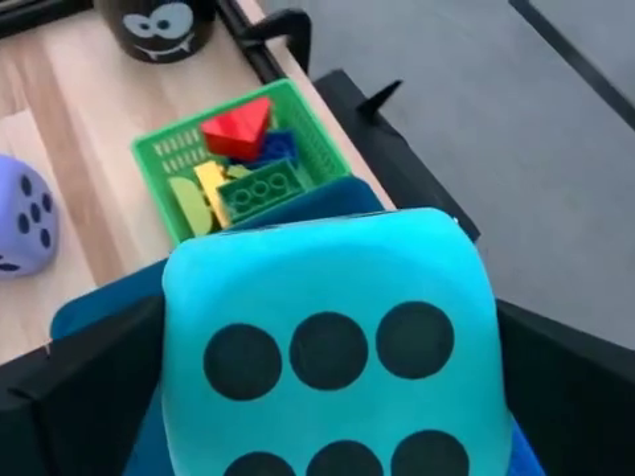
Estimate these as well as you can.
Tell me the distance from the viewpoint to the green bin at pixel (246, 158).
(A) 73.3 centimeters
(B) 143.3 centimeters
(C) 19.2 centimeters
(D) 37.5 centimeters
D

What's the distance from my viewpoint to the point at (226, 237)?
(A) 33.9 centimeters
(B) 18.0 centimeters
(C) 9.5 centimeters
C

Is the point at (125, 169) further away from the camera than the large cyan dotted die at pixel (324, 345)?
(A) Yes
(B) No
A

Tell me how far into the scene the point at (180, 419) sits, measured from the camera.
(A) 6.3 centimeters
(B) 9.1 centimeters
B

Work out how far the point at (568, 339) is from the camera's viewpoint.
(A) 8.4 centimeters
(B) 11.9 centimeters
A

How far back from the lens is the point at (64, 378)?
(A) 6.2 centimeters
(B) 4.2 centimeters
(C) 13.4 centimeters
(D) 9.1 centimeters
A

